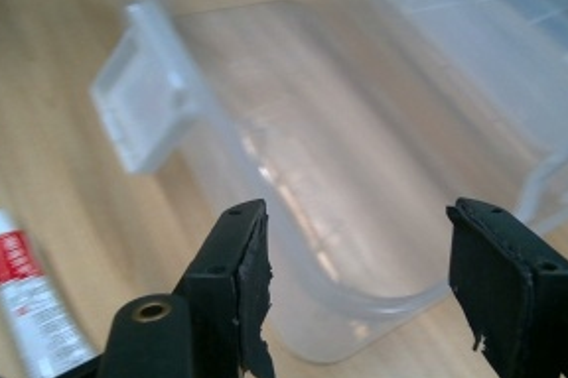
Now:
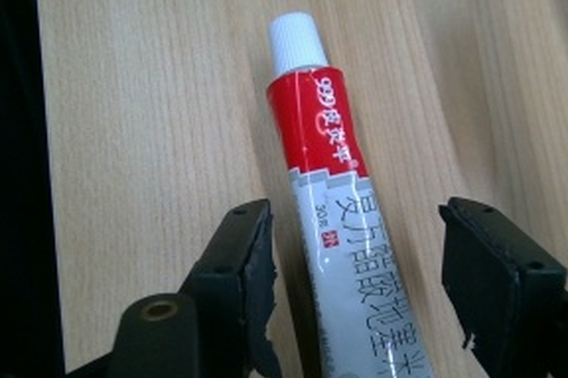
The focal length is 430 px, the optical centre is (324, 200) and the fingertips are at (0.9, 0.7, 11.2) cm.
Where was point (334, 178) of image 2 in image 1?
[22, 281]
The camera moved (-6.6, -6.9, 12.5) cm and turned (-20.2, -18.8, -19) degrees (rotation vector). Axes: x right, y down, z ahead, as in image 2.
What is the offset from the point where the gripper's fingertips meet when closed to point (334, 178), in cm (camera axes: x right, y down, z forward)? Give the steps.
In image 1: (22, 281)
Lens distortion: small
Corrected for the turn = (22, 281) rotated by (20.2, 18.8, 19) degrees = (207, 59)
Disparity in x = 207 - 334 = -127 px
Pixels from centre = 207 - 324 = -117 px
Depth = (focal length * move right - pixels from centre * move ahead) / disparity = (430 * (-6.6) - (-117) * 12.5) / (-127) = (-2838 - (-1462.5)) / (-127) = -1375.5 / (-127) = 10.8 cm
Right of the camera = (x - centre x) * depth / focal length = (334 - 324) * 10.8 / 430 = 0.3 cm
Down from the camera = (y - centre y) * depth / focal length = (178 - 200) * 10.8 / 430 = -0.6 cm
From the fingertips = (right, down, depth) - fingertips = (0.3, -0.6, 10.8) - (0.9, 0.7, 11.2) = (-0.6, -1.3, -0.4) cm
Would the fingertips close on that exact spot? maybe
